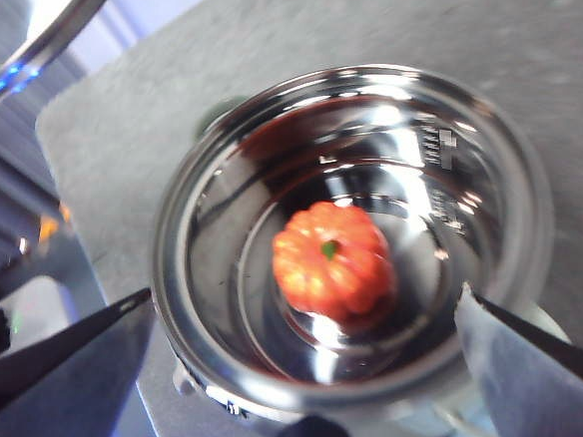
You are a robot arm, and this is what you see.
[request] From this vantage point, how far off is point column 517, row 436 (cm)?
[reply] ~10.1 cm
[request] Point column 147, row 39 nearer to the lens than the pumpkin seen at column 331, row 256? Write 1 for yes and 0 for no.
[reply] 0
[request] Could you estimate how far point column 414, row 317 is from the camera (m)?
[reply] ~0.322 m
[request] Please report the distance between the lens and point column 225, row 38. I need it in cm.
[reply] ~64.1 cm
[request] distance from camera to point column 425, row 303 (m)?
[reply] ~0.325 m
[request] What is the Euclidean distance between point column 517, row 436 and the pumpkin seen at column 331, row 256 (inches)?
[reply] ~7.3 in
